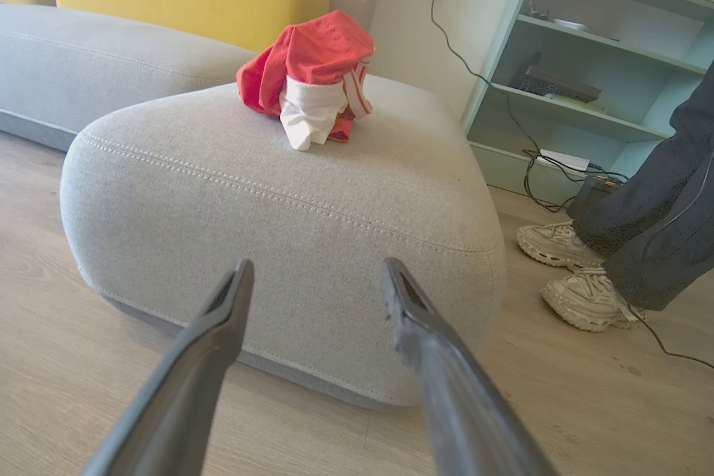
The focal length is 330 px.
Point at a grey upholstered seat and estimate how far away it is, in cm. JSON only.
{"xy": [278, 197], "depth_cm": 33.3}
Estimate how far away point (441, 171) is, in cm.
41.0
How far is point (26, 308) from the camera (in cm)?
52.1
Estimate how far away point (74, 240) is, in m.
0.415
